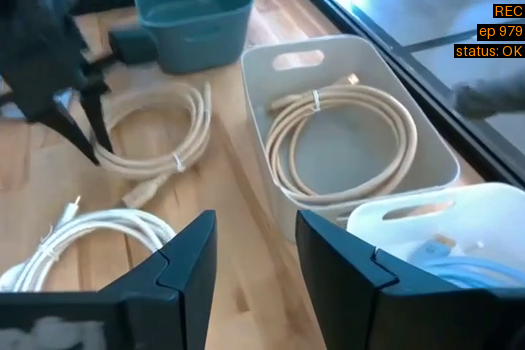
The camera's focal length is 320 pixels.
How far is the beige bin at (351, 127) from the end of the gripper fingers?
It measures 28.1 centimetres.
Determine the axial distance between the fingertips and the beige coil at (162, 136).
Approx. 26.8 centimetres.
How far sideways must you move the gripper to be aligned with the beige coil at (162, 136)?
About 9.4 centimetres left.
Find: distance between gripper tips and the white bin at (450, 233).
23.3 centimetres from the fingertips.
